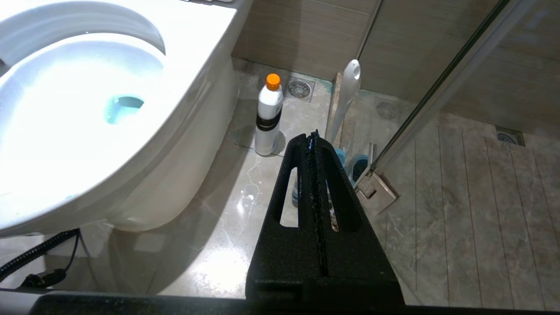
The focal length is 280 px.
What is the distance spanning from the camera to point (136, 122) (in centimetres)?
37.6

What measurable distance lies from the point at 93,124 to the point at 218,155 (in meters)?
0.32

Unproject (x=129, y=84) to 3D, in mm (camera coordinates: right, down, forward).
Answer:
(-323, -154, 600)

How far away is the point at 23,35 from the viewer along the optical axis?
474mm

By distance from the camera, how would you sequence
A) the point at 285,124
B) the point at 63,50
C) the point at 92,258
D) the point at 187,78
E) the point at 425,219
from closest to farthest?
the point at 187,78, the point at 63,50, the point at 92,258, the point at 425,219, the point at 285,124

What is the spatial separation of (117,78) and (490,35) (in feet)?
2.08

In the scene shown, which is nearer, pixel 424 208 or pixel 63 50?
pixel 63 50

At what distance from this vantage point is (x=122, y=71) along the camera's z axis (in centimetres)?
58.5

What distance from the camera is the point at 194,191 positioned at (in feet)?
2.36

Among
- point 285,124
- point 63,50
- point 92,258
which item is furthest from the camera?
point 285,124

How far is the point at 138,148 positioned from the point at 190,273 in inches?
15.86

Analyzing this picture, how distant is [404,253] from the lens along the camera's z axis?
685 millimetres

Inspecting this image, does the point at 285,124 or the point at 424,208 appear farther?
the point at 285,124

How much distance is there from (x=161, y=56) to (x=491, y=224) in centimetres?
91.1

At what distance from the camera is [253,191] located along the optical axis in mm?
763

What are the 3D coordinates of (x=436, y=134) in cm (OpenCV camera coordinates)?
(50.0, -7.0, 89.6)

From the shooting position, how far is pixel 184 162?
63.4cm

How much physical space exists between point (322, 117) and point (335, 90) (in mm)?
100

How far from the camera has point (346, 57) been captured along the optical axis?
0.89 meters

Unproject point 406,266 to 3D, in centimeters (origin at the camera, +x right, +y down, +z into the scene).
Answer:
(30.2, 26.4, 67.1)

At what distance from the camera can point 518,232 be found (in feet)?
2.48

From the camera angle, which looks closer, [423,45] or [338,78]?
[423,45]

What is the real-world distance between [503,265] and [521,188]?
0.27 meters
